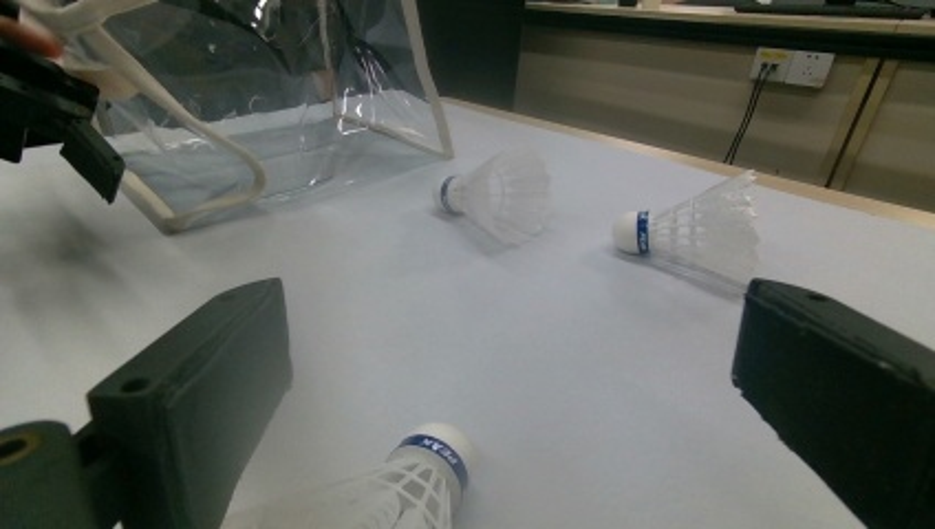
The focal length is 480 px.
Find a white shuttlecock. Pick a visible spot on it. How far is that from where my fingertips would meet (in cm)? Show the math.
Where the fingertips would meet: at (504, 291), depth ≈ 11.2 cm
White shuttlecock: at (497, 192), depth ≈ 31.1 cm
Ahead = object depth - fingertip depth = 31.1 - 11.2 = 19.9 cm
Right of the fingertips ≈ 1.1 cm
Down from the fingertips ≈ -5.3 cm
Distance = sqrt(ahead^2 + right^2 + down^2) = sqrt(19.9^2 + 1.1^2 + (-5.3)^2) = 20.6 cm
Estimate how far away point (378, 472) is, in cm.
12.5
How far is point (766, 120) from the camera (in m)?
1.31
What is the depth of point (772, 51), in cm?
123.8
